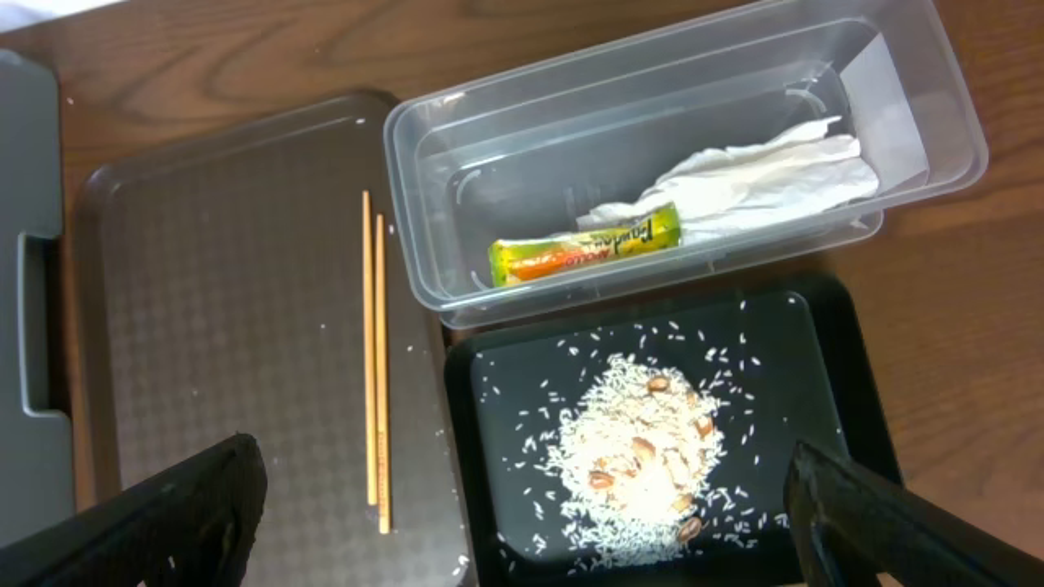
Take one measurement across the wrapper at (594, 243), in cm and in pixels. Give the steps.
True size ≈ 13.2 cm
Opposite edges: (491, 266), (679, 225)
Apparent size = √((679 - 491)² + (266 - 225)²) = 192 px
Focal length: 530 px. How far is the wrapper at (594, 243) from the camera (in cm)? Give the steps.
Depth = focal length · true size / apparent size = 530 · 13.2 / 192 = 36.4 cm
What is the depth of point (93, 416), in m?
0.430
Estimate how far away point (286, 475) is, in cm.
40.3
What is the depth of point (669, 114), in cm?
39.9
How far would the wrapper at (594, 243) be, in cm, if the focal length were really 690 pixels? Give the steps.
Depth = focal length · true size / apparent size = 690 · 13.2 / 192 = 47.4 cm
